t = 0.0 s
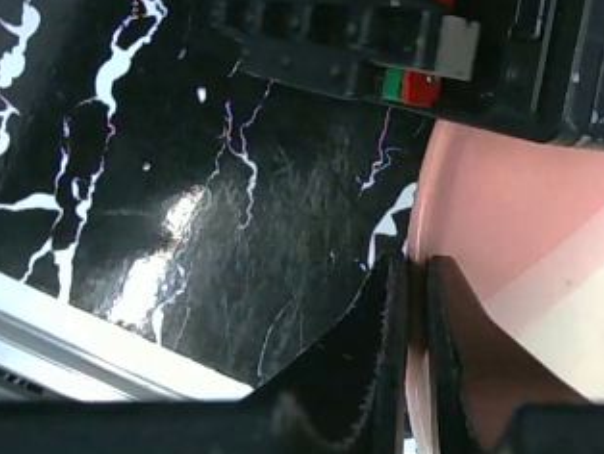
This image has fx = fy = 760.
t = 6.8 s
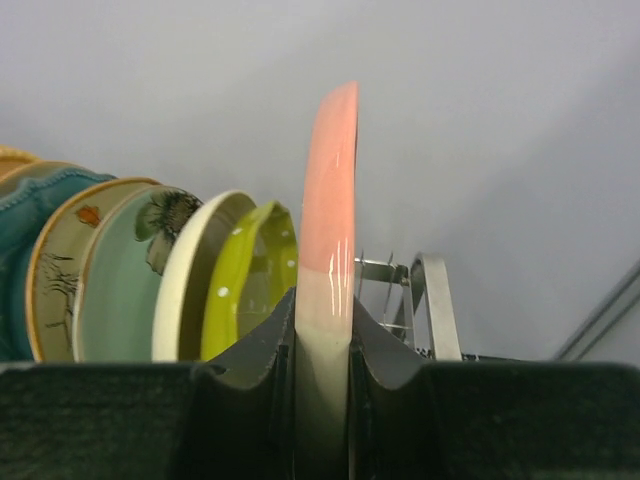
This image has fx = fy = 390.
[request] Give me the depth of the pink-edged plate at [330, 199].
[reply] From the lens, the pink-edged plate at [330, 199] is about 9.8 centimeters away.
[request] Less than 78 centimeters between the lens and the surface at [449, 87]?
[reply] yes
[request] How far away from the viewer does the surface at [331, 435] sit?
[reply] In this image, the depth of the surface at [331, 435] is roughly 9.2 centimeters.
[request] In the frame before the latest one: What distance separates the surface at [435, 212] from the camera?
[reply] In camera coordinates, the surface at [435, 212] has a depth of 14.5 centimeters.
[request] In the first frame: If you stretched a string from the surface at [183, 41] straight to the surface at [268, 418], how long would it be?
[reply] The estimated distance from the surface at [268, 418] to the surface at [183, 41] is 23.0 centimeters.
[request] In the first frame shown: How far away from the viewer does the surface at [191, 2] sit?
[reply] The surface at [191, 2] appears at a camera distance of 25.7 centimeters.
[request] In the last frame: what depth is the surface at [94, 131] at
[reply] Measured from the camera, the surface at [94, 131] is 50.3 centimeters away.
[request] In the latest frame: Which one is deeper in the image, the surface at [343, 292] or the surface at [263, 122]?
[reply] Given the surface at [263, 122] and the surface at [343, 292], the farther one from the lens is the surface at [263, 122].
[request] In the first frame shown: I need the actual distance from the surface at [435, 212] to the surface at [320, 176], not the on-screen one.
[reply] From the surface at [435, 212] to the surface at [320, 176] it is 11.0 centimeters.
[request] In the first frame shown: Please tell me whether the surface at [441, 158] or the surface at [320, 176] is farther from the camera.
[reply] Of the surface at [441, 158] and the surface at [320, 176], the more distant from the viewpoint is the surface at [320, 176].
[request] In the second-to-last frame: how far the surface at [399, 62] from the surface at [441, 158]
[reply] From the surface at [399, 62] to the surface at [441, 158] it is 3.4 centimeters.
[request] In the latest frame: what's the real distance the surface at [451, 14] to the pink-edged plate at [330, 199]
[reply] The straight-line distance between the surface at [451, 14] and the pink-edged plate at [330, 199] is 38.1 centimeters.
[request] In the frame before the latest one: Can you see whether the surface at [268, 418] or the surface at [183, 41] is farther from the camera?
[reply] Comparing the surface at [183, 41] and the surface at [268, 418], the more distant object is the surface at [183, 41].
